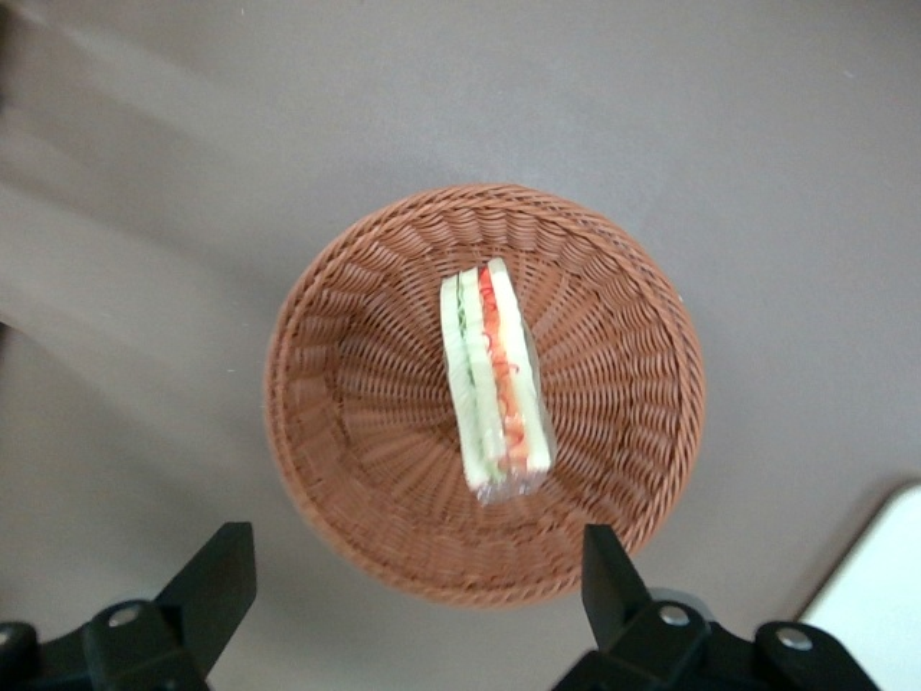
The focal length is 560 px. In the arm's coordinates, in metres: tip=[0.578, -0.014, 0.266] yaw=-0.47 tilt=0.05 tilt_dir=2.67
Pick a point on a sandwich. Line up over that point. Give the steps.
Sandwich: at (494, 380)
Where the gripper would land: (455, 396)
Error right in the picture ~ 0.022 m
Error up in the picture ~ 0.009 m
Picture right, in the arm's axes = (cos(yaw), sin(yaw)) = (cos(-0.47), sin(-0.47)) = (0.892, -0.453)
Picture up, in the arm's axes = (-sin(yaw), cos(yaw)) = (0.453, 0.892)
Move = error right * picture right + error up * picture up = 0.022 * (0.892, -0.453) + 0.009 * (0.453, 0.892) = (0.024, -0.002) m
Goal = tip + move = (0.578, -0.014) + (0.024, -0.002) = (0.602, -0.016) m
Length of the move = sqrt(0.024**2 + (-0.002)**2) = 0.024 m
Lined up before the move (within 0.02 m)? 0.024 >= 0.02, so no
